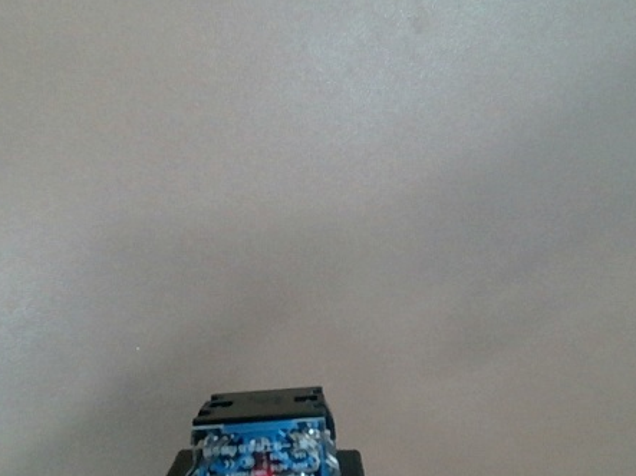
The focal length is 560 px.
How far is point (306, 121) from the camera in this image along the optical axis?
0.269 meters

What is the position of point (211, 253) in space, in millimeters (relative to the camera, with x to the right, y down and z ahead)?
(-53, 8, 274)

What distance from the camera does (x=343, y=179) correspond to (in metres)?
0.274

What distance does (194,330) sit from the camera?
278 mm

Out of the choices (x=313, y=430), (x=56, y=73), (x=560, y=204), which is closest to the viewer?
(x=313, y=430)

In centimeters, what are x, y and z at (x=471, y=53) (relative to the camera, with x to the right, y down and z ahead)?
(7.2, -8.7, 27.0)

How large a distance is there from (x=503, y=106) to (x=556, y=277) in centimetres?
9.1

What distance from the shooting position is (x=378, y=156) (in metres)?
0.273

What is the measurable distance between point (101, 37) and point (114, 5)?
1.6 cm

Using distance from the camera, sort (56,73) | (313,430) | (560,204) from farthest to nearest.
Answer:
(560,204) > (56,73) > (313,430)

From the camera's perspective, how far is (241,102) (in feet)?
0.873

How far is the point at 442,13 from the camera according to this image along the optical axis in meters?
0.267

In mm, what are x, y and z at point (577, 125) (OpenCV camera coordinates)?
(127, -55, 277)

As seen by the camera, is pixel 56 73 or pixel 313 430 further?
pixel 56 73

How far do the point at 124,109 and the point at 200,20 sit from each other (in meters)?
0.054

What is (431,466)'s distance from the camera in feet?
0.969

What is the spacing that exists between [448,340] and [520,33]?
0.153 meters

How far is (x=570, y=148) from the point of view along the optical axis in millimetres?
278

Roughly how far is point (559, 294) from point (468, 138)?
0.094 m

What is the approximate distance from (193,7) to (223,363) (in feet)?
0.563

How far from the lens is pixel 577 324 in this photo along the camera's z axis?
29.0 centimetres

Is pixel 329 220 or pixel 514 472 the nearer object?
pixel 329 220

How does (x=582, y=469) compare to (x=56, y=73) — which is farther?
(x=582, y=469)
